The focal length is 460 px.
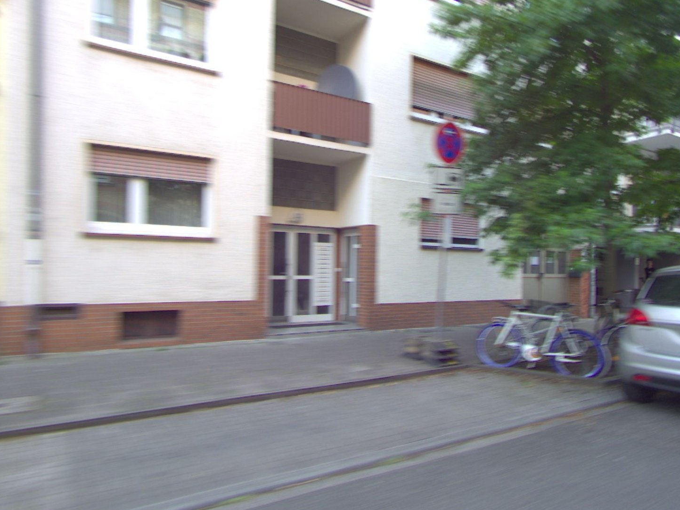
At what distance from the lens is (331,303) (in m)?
10.8

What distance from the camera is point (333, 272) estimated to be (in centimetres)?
1081

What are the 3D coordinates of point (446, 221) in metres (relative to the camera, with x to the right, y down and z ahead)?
(2.49, -0.76, 10.96)

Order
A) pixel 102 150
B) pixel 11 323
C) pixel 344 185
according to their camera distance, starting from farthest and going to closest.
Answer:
pixel 344 185 → pixel 102 150 → pixel 11 323

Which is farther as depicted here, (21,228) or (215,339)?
(215,339)

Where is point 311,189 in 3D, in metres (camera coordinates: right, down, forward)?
(-0.64, -1.41, 10.40)

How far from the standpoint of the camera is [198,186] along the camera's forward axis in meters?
8.22

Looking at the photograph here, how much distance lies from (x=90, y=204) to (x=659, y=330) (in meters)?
7.87

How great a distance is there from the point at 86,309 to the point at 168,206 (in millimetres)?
2107

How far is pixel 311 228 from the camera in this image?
10.5 meters

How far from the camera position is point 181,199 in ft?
26.6

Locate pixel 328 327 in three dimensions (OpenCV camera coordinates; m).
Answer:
(-0.28, 1.63, 10.81)

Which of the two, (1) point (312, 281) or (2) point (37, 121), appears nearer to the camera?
(2) point (37, 121)

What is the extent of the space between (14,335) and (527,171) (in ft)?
25.6

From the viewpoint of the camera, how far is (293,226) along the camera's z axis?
10.2 meters

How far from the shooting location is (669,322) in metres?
4.99

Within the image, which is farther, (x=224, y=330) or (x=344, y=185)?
(x=344, y=185)

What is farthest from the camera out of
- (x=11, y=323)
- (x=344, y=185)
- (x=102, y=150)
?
(x=344, y=185)

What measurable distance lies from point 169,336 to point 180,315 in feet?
1.19

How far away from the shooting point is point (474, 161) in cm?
847

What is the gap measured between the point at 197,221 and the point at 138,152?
1.45 m

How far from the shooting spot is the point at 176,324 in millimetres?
7693

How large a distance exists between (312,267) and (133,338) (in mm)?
4302
